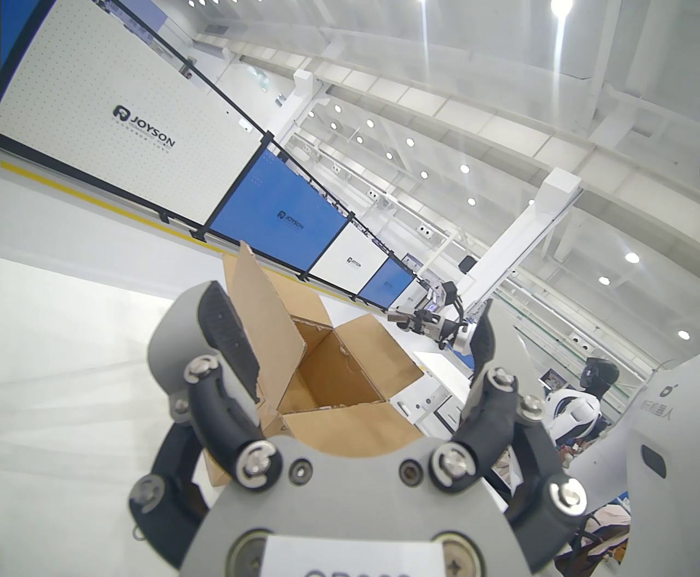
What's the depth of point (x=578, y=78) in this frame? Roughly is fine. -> 570 cm
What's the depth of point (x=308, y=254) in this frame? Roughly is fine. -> 356 cm
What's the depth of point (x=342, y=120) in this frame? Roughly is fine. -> 913 cm
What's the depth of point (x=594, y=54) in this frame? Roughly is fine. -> 507 cm
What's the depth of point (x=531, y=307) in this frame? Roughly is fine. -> 912 cm
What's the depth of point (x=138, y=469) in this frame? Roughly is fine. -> 31 cm
